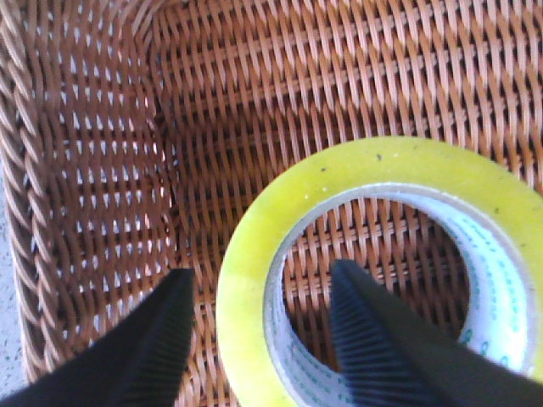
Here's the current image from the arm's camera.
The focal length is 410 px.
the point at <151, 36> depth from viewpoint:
0.207 m
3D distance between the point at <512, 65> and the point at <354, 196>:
0.101 m
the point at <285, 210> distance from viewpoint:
0.141 m
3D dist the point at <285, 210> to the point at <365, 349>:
0.060 m
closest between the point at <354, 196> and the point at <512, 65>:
the point at <354, 196>
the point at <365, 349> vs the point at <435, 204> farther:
the point at <435, 204>
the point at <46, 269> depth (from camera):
0.146 m
